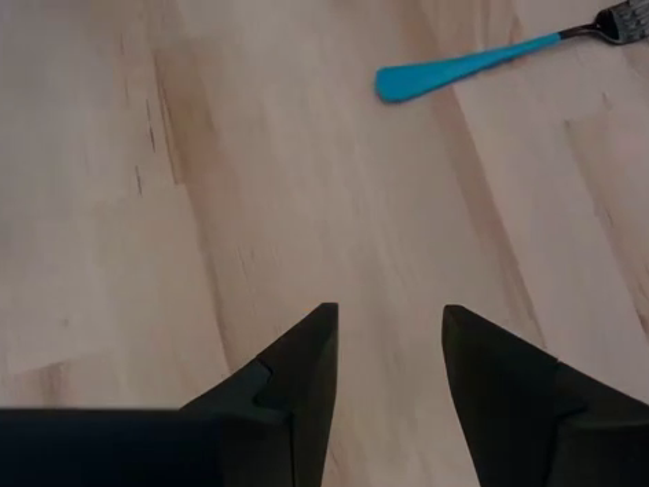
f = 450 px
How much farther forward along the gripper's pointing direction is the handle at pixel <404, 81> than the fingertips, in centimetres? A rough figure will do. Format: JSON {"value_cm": 14}
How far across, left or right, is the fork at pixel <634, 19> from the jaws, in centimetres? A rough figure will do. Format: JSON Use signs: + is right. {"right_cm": 13}
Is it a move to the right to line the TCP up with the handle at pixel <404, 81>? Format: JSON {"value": true}
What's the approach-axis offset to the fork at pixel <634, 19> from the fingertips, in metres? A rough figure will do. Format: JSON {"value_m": 0.16}
